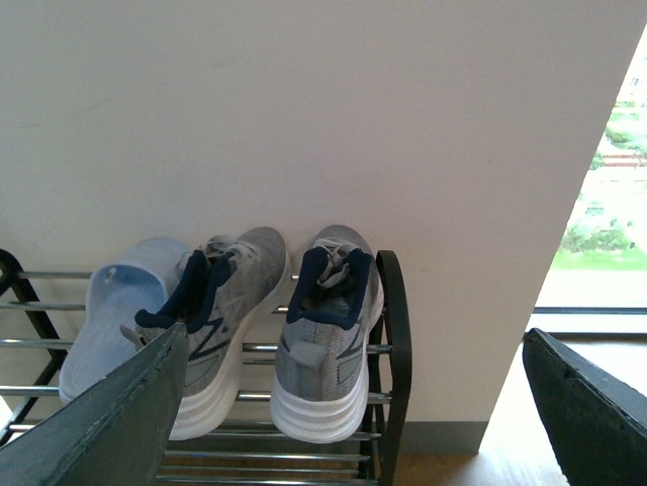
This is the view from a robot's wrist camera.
The fingertips would come level with the sneaker at (319, 392) after a forward move of 14.4 cm.
The side-to-side move that centers the gripper on the sneaker at (319, 392) is 1.2 cm to the left.
Viewed through the wrist-mounted camera, the sneaker at (319, 392) is displaced vertically from the gripper's boresight by 19.1 cm down.
